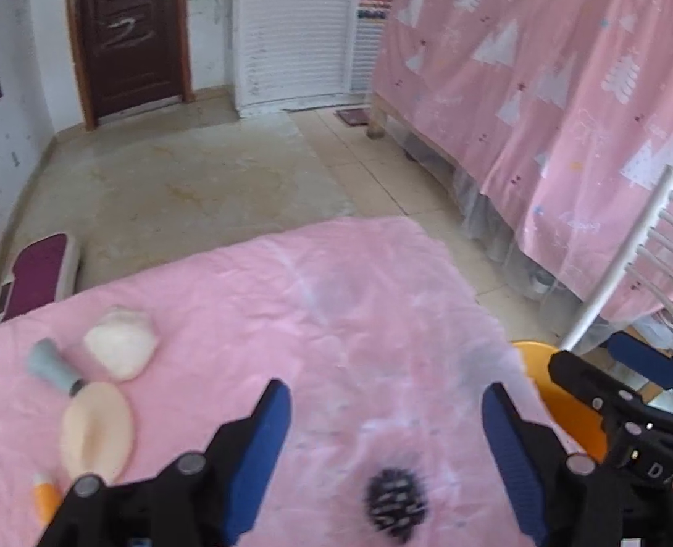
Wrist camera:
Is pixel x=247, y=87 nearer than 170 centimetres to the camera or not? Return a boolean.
False
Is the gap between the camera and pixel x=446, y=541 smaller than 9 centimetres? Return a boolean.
False
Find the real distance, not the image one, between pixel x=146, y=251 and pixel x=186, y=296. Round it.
Approximately 133 centimetres
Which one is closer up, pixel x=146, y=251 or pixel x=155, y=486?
Pixel x=155, y=486
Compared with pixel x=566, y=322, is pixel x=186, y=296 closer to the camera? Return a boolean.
True
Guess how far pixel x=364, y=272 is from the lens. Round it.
Approximately 30 centimetres
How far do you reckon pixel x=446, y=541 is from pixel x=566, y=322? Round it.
Approximately 121 centimetres
